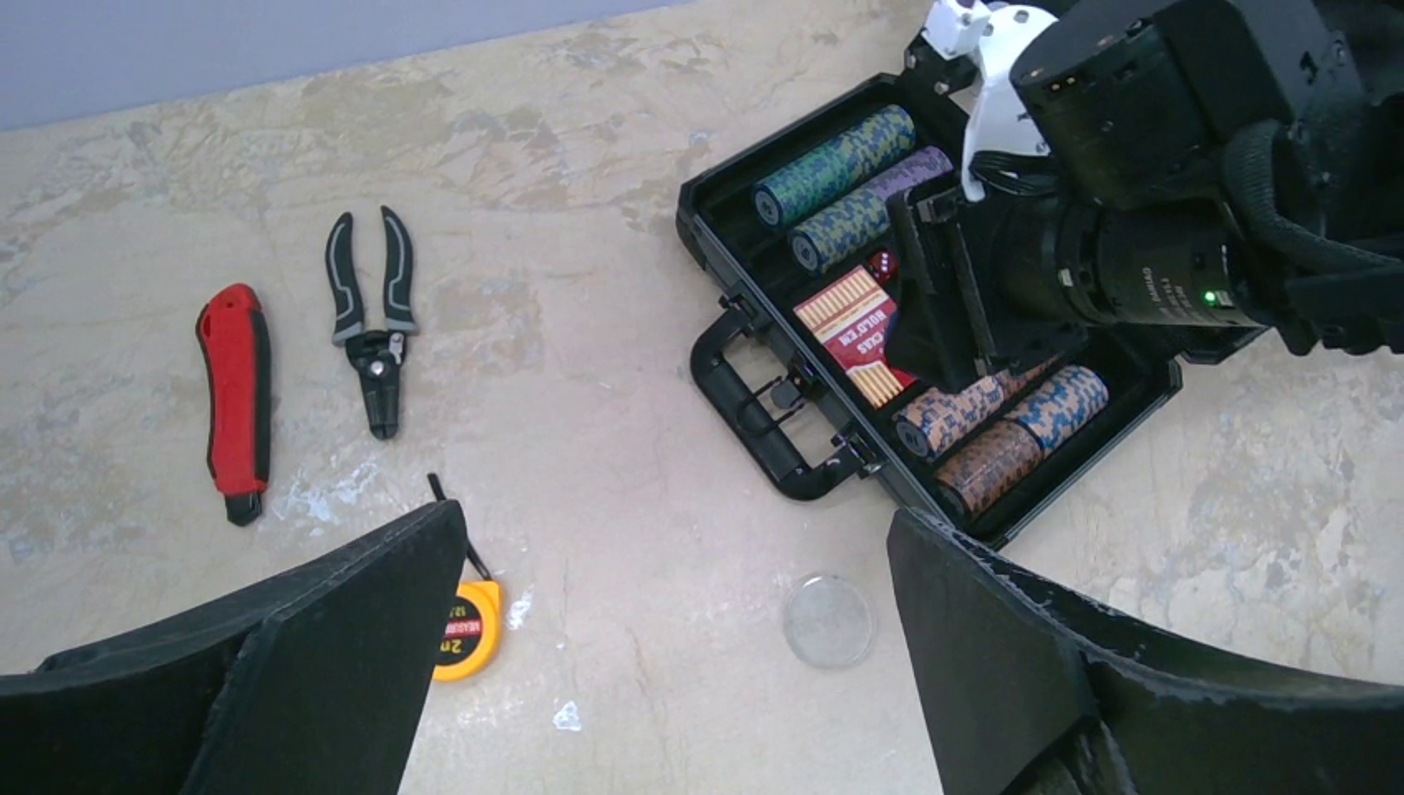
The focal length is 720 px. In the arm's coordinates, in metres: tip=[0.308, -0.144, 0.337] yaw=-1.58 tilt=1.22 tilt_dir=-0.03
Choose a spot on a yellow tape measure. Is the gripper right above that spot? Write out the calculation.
Yellow tape measure: at (476, 613)
Spot straight below the gripper: (654, 631)
Gap right in the image ≈ -0.107 m
Gap up in the image ≈ 0.007 m
Image right, in the arm's axes = (cos(yaw), sin(yaw)) = (cos(-1.58), sin(-1.58)) = (-0.009, -1.000)
Image up, in the arm's axes = (-sin(yaw), cos(yaw)) = (1.000, -0.009)
Move = gap right · image right + gap up · image up = -0.107 · (-0.009, -1.000) + 0.007 · (1.000, -0.009) = (0.008, 0.107) m
New position = tip + move = (0.308, -0.144) + (0.008, 0.107) = (0.316, -0.037) m
Length of the move = √(0.008² + 0.107²) = 0.107 m
Lined up (within 0.02 m)? 0.107 ≥ 0.02, so no
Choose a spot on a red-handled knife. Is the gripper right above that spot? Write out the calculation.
Red-handled knife: at (230, 330)
Spot straight below the gripper: (654, 631)
Gap right in the image ≈ -0.287 m
Gap up in the image ≈ 0.181 m
Image right, in the arm's axes = (cos(yaw), sin(yaw)) = (cos(-1.58), sin(-1.58)) = (-0.009, -1.000)
Image up, in the arm's axes = (-sin(yaw), cos(yaw)) = (1.000, -0.009)
Move = gap right · image right + gap up · image up = -0.287 · (-0.009, -1.000) + 0.181 · (1.000, -0.009) = (0.184, 0.285) m
New position = tip + move = (0.308, -0.144) + (0.184, 0.285) = (0.492, 0.141) m
Length of the move = √(0.184² + 0.285²) = 0.339 m
Lined up (within 0.02 m)? 0.339 ≥ 0.02, so no
